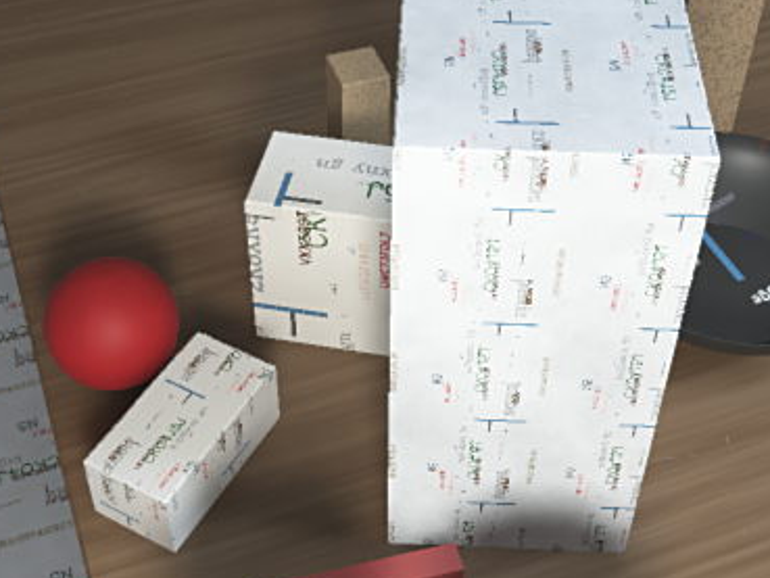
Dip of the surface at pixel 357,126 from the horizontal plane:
90 deg
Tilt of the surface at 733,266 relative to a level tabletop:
0 deg
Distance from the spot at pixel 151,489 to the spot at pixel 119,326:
3 in
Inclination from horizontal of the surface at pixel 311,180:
0 deg
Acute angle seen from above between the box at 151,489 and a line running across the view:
61 deg
